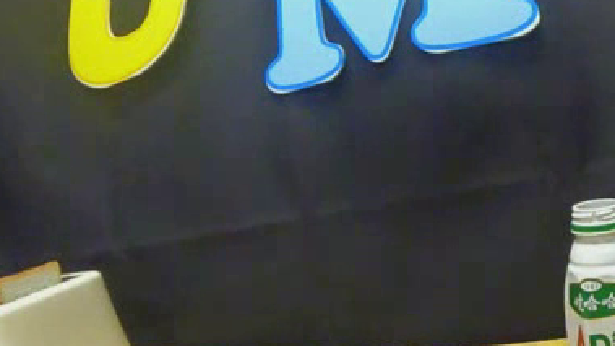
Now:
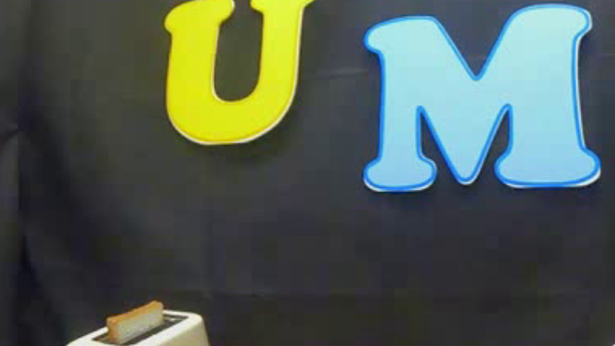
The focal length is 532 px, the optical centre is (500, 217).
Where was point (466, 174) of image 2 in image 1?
[378, 50]
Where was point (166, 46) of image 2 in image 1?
[67, 2]
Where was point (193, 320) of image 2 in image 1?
[89, 276]
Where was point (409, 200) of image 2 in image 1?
[320, 97]
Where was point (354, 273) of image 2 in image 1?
[266, 197]
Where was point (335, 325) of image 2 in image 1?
[255, 267]
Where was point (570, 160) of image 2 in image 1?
[500, 8]
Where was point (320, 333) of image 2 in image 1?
[241, 280]
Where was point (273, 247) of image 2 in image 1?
[178, 184]
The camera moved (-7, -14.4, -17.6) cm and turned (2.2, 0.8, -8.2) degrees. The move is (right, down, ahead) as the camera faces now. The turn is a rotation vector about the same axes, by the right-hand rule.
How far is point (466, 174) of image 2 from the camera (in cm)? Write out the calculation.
Match in image 1: (378, 50)
Lens distortion: too large to triangulate
Depth by eye ~ 76.2 cm
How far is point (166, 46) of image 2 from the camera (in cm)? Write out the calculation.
Match in image 1: (67, 2)
Lens distortion: too large to triangulate
Depth by eye ~ 78.6 cm
